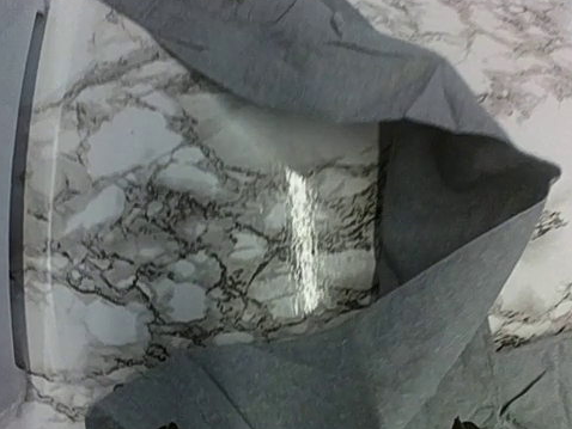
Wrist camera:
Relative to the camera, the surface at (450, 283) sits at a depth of 14 cm.
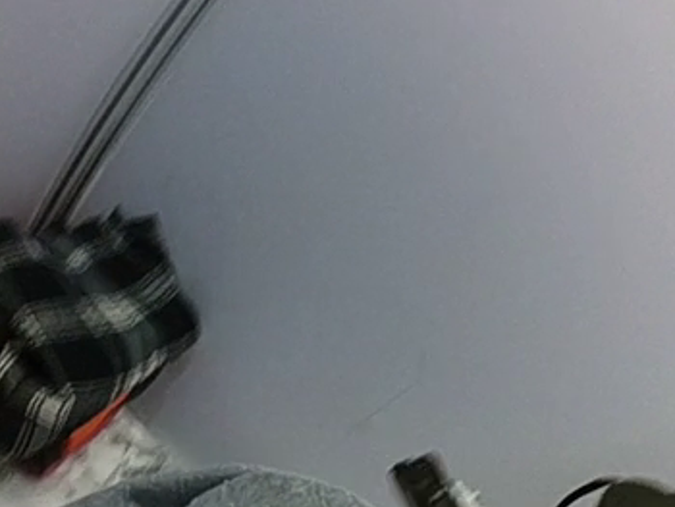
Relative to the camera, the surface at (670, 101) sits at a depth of 54 cm.
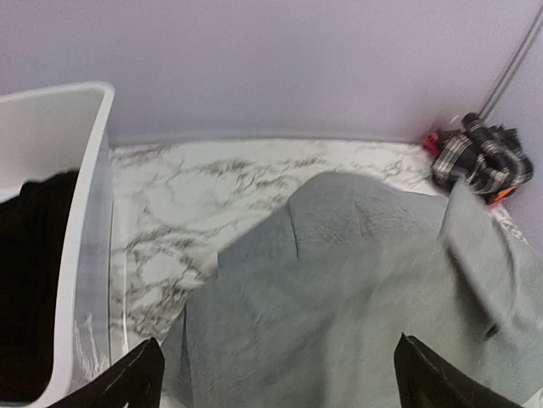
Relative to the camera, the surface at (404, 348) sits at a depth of 9 cm.
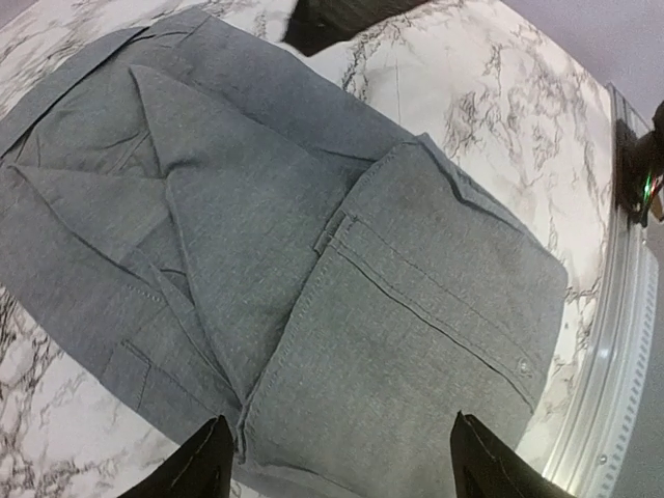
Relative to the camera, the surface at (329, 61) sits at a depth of 28 cm.
